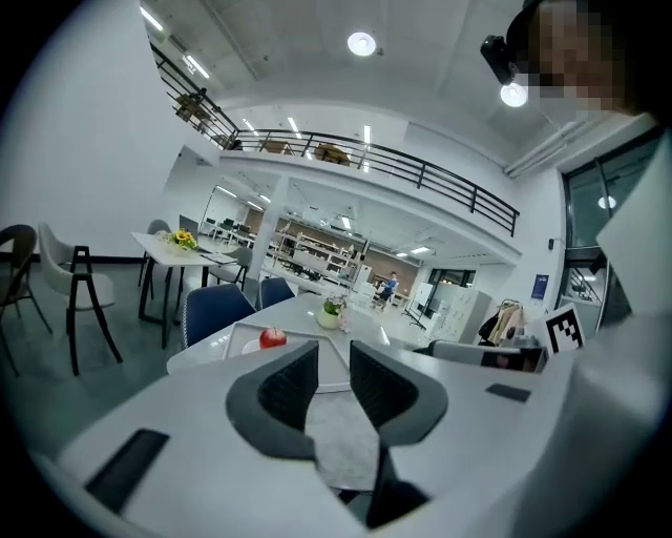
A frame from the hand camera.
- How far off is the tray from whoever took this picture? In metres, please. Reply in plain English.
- The estimated depth of the tray from the camera is 0.53 m.
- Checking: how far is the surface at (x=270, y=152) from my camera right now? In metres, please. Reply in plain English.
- The z-distance from the camera to the surface at (x=270, y=152) is 3.01 m.
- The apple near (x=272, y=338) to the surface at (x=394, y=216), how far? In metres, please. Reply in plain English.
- The actual distance between the apple near (x=272, y=338) and the surface at (x=394, y=216) is close to 3.85 m.
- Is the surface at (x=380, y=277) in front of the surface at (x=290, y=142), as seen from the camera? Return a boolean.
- false
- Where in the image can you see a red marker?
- There isn't a red marker in this view.
